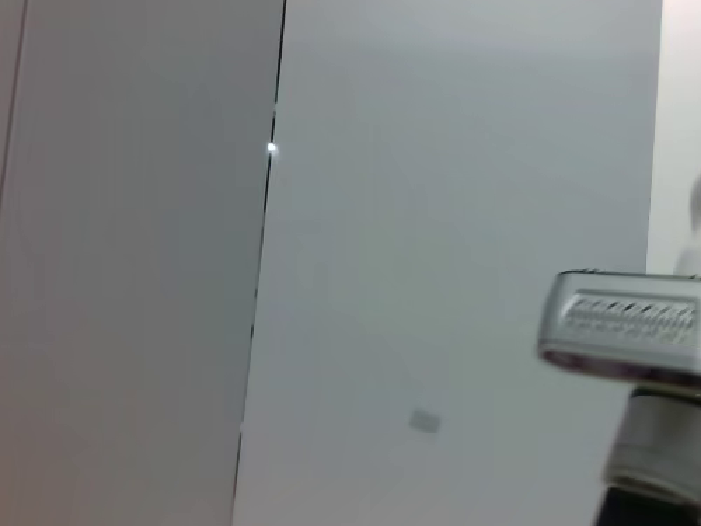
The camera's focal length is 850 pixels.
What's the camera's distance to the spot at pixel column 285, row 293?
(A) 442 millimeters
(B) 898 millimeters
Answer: (B)
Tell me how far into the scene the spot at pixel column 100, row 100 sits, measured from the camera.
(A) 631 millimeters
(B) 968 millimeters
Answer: (A)
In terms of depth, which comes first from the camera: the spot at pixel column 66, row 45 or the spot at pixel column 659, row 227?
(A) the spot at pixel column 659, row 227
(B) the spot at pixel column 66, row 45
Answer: (B)
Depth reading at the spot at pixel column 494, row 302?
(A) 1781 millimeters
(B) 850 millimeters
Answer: (B)
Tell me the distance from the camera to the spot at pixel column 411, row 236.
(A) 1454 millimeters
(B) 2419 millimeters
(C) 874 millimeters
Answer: (C)
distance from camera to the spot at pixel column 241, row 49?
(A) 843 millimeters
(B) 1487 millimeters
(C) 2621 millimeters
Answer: (A)
